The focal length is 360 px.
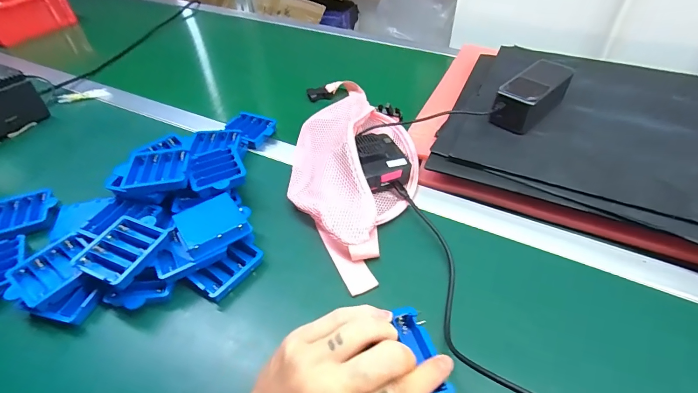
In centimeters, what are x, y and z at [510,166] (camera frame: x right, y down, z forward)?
(19.9, -3.6, 44.6)

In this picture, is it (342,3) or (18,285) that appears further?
(342,3)

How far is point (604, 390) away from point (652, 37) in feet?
2.630

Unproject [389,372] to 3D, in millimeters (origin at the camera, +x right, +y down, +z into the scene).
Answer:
(23, 101, 208)

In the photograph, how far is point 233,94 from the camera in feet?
4.038

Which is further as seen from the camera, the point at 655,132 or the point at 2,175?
the point at 2,175

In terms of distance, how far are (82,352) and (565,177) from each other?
0.540 meters

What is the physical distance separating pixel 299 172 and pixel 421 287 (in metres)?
0.216

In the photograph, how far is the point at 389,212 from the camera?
43.9cm

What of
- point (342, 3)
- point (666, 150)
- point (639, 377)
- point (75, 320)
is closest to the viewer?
point (75, 320)

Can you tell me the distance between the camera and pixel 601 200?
0.405 metres

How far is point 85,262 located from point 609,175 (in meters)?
0.571

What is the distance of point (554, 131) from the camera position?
0.478 metres

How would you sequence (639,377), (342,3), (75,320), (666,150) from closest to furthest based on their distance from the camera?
(75,320), (639,377), (666,150), (342,3)

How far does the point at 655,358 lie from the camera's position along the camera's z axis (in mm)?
394

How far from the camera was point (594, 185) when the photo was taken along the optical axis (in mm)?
412

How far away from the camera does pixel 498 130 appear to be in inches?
19.16

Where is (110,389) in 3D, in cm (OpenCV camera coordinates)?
(-21.3, 17.2, 32.3)

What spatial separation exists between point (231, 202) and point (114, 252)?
12.7 cm

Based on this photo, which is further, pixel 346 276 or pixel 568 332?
pixel 568 332

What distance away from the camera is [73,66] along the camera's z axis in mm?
968

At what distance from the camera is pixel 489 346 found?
0.501 meters

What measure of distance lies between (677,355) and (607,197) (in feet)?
0.591
